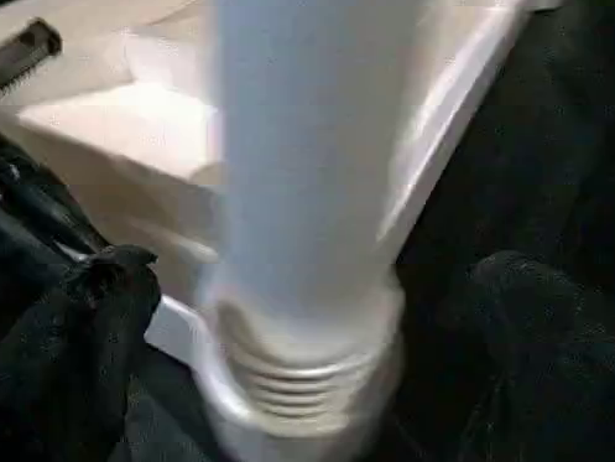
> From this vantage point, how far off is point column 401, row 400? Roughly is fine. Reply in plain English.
174 mm.
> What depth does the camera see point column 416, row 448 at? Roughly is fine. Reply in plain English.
Its depth is about 161 mm.
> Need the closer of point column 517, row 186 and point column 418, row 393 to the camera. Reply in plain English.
Point column 418, row 393 is in front.
